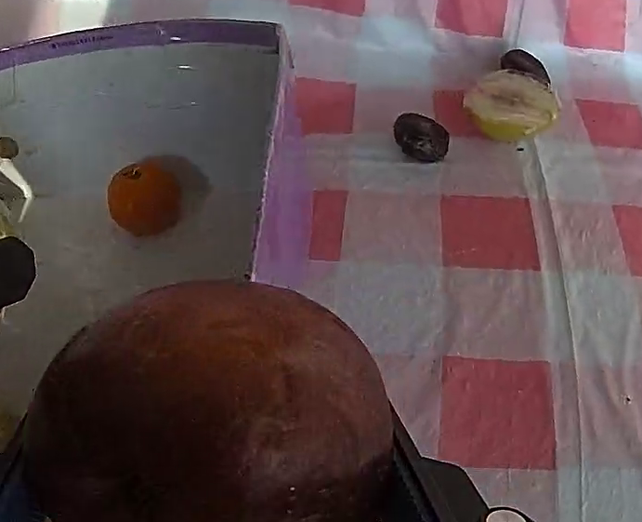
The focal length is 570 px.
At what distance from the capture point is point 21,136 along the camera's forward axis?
0.33 m

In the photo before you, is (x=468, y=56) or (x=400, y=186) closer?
(x=400, y=186)

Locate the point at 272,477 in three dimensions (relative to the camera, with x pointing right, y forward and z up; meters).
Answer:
(-0.006, 0.082, -0.032)

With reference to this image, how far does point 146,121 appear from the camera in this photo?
318 mm

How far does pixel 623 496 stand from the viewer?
220mm

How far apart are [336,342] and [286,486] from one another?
2.7cm

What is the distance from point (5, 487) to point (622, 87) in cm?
47.3

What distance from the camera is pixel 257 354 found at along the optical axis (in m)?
0.09

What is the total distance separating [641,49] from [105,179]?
0.43 m

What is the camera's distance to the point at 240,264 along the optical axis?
0.32m

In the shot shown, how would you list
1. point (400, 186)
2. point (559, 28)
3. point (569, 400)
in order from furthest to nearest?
point (559, 28)
point (400, 186)
point (569, 400)

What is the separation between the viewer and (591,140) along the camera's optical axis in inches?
14.40

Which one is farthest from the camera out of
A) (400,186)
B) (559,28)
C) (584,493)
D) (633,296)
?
(559,28)

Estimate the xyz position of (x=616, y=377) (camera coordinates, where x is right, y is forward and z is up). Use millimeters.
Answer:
(150, 257, -56)

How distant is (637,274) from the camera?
294mm

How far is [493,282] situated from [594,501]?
0.13 metres

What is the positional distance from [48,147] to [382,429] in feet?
1.05

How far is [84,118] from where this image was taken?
1.050ft

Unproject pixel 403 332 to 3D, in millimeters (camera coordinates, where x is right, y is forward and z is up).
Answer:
(42, 284, -35)

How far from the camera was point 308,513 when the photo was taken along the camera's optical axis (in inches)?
3.33

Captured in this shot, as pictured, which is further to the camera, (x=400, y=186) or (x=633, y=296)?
(x=400, y=186)

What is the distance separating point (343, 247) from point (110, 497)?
0.25m

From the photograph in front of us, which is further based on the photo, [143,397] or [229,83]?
[229,83]
